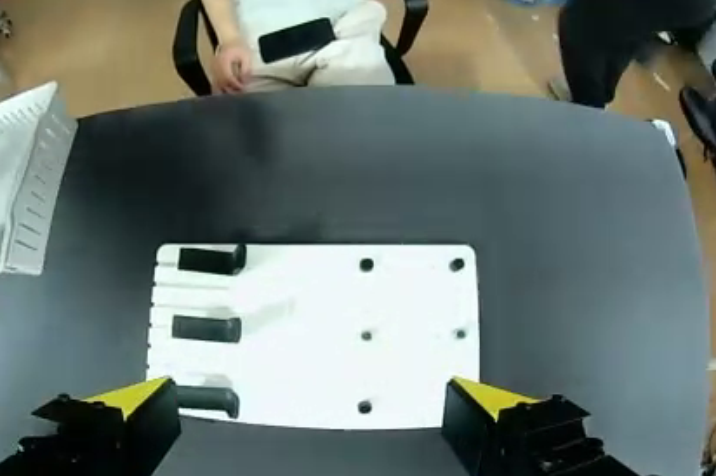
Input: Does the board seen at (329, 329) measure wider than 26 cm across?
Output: No
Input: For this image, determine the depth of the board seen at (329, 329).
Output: 307 mm
